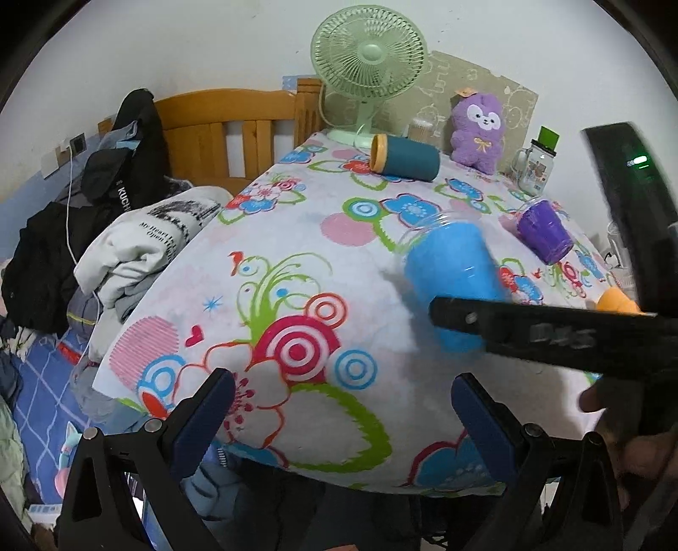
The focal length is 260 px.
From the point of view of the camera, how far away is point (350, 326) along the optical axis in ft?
0.584

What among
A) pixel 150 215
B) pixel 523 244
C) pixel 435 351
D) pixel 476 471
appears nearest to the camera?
pixel 476 471

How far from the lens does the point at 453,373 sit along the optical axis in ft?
0.523

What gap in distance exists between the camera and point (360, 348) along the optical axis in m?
0.167

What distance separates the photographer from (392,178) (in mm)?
376

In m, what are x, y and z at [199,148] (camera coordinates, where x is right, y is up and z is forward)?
(-0.457, 0.473, 0.648)

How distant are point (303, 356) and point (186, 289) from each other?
0.112m

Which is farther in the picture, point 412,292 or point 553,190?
point 553,190

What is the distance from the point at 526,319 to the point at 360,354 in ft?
0.361

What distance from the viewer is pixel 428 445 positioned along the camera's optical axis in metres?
0.125

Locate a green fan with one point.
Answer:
(368, 55)

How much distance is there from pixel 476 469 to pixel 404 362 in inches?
3.42

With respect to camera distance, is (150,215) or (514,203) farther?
(514,203)

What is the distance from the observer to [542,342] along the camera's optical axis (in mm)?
65

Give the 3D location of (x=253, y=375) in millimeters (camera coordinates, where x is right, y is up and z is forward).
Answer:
(-53, -48, 145)

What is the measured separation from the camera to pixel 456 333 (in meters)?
0.145

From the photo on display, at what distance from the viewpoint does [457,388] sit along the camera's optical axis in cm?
10.1

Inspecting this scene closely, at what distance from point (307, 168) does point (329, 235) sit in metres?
0.188
